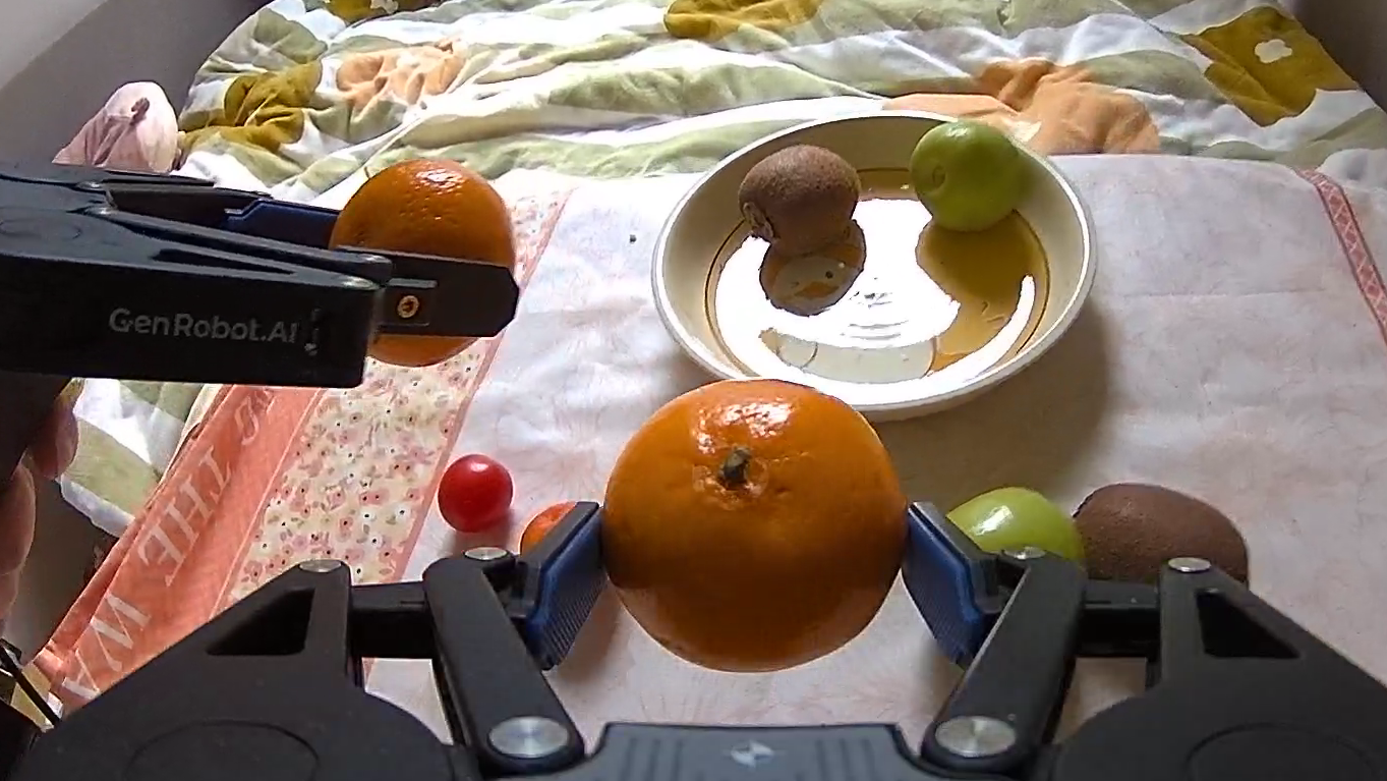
Measuring each object's horizontal distance from the right edge of the image, which is closer, the cherry tomato at column 474, row 493 or the kiwi? the kiwi
If a cover slid in from the right edge of the image, would the kiwi be hidden before or after the cherry tomato at column 474, row 493? before
If the photo were rotated 90 degrees clockwise, which would be further left: the cherry tomato at column 474, row 493 or the kiwi? the cherry tomato
Would shoving the green apple rightward bring it closer to the middle of the picture? no
Moving your eyes upward from the bottom of the picture, which do you hit first: the cherry tomato at column 474, row 493 or the green apple? the cherry tomato
